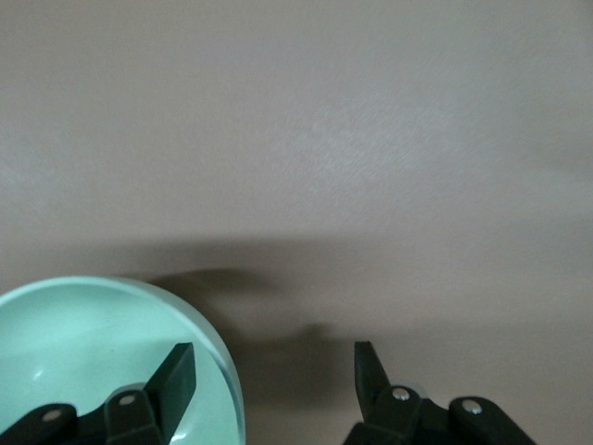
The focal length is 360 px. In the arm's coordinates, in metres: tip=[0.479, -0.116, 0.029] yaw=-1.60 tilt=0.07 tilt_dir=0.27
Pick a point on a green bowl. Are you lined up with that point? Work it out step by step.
Green bowl: at (84, 344)
Spot straight below the gripper: (279, 332)
Offset right in the image ≈ -0.105 m
Offset up in the image ≈ -0.006 m
Image right, in the arm's axes = (cos(yaw), sin(yaw)) = (cos(-1.60), sin(-1.60)) = (-0.029, -1.000)
Image up, in the arm's axes = (-sin(yaw), cos(yaw)) = (1.000, -0.029)
Move = offset right × image right + offset up × image up = -0.105 × (-0.029, -1.000) + (-0.006) × (1.000, -0.029) = (-0.003, 0.105) m
New position = tip + move = (0.479, -0.116) + (-0.003, 0.105) = (0.476, -0.011) m
Length of the move = √((-0.003)² + 0.105²) = 0.105 m
Lined up (within 0.02 m)? 0.105 ≥ 0.02, so no
